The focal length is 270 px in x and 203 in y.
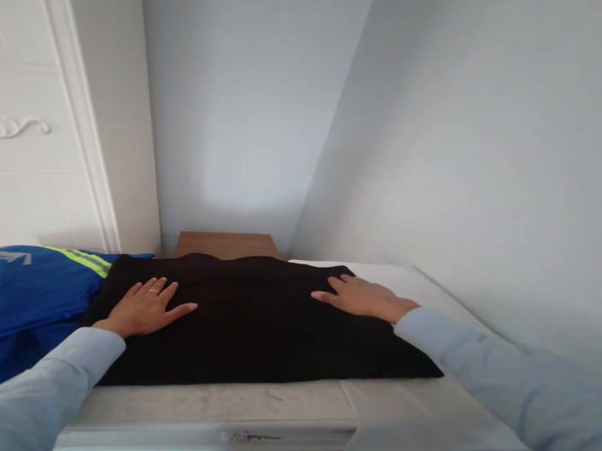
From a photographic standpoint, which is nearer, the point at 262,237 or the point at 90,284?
the point at 90,284

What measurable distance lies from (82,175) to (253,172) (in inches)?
32.15

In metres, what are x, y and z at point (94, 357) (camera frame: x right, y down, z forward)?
(-0.229, 0.200, 0.236)

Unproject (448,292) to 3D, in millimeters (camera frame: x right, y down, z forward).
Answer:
(304, 196, 664)

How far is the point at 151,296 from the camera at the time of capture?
0.40 metres

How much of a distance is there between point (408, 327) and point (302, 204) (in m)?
1.17

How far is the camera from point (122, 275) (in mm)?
449

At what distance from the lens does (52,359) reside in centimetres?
21.3

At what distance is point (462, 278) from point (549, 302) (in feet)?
0.42

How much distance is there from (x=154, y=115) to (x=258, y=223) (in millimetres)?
802

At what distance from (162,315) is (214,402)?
0.17 metres

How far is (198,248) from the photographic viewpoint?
1.04 metres

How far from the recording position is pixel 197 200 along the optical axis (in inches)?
49.85

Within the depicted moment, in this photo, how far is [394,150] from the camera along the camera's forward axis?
93.6 centimetres

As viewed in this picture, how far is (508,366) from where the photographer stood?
0.30m

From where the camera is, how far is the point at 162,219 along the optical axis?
1255 millimetres

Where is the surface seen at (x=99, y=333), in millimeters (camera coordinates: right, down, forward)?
(-244, 177, 263)

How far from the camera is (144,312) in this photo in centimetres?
34.9

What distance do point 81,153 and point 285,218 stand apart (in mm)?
1061
